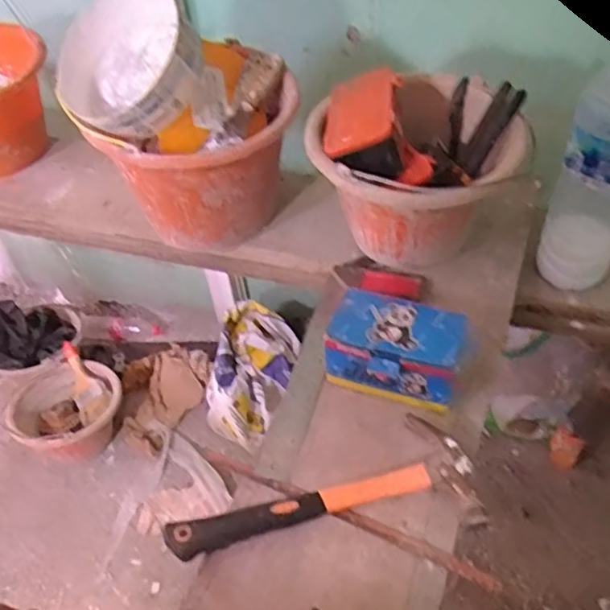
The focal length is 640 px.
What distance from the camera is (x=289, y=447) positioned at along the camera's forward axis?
0.658 meters

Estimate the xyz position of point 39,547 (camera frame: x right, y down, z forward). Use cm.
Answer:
(-59.9, 54.8, 144.4)

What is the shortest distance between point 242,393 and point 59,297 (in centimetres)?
80.5

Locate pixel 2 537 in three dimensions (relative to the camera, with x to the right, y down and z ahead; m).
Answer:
(-0.700, 0.538, 1.481)

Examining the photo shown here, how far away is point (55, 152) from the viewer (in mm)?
1092

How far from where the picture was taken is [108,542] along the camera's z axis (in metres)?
1.425

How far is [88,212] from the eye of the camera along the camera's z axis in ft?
3.250

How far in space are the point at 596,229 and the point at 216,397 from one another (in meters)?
0.998

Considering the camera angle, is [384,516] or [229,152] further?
[229,152]

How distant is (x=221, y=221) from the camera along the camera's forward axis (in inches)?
33.58

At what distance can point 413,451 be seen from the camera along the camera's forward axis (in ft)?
2.107

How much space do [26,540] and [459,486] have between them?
122.4 centimetres

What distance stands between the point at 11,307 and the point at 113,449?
17.05 inches

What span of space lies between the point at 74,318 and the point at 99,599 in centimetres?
71.7

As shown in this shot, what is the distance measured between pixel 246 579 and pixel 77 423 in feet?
3.592

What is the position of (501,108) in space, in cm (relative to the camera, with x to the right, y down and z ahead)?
(22.8, -22.8, 74.0)

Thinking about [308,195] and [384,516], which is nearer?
[384,516]

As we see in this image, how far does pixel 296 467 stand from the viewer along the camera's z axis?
0.645m

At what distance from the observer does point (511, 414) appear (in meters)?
1.531

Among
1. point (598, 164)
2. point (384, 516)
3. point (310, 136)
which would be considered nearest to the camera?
point (384, 516)

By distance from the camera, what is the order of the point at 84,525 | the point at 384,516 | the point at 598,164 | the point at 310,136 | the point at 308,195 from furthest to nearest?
the point at 84,525, the point at 308,195, the point at 310,136, the point at 598,164, the point at 384,516

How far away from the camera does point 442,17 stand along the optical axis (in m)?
1.067
